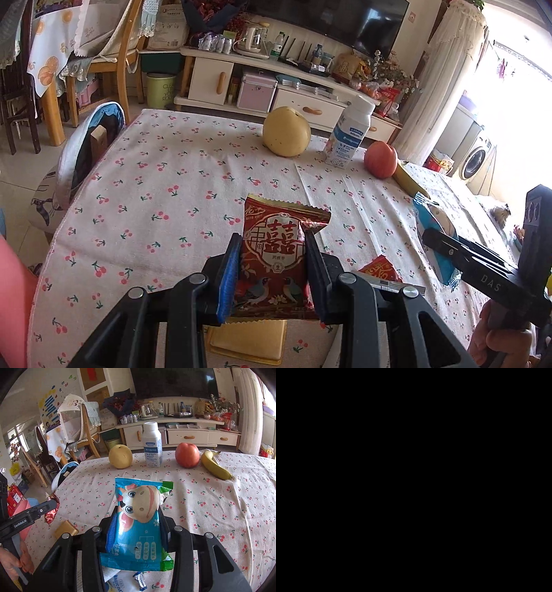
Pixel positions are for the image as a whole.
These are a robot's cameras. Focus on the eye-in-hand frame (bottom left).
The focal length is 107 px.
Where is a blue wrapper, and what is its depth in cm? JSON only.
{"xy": [136, 531], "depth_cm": 8.8}
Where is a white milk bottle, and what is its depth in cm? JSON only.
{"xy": [152, 445], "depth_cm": 27.9}
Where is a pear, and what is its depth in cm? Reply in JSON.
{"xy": [120, 456], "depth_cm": 32.0}
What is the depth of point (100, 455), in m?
1.688
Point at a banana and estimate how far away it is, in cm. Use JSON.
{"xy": [215, 468], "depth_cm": 23.0}
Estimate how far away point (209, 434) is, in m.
1.031
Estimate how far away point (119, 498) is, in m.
0.111
